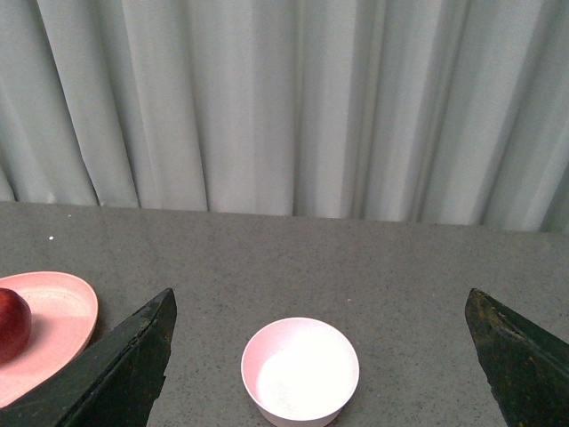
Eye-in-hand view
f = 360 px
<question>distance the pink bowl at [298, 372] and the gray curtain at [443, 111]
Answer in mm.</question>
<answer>520 millimetres.</answer>
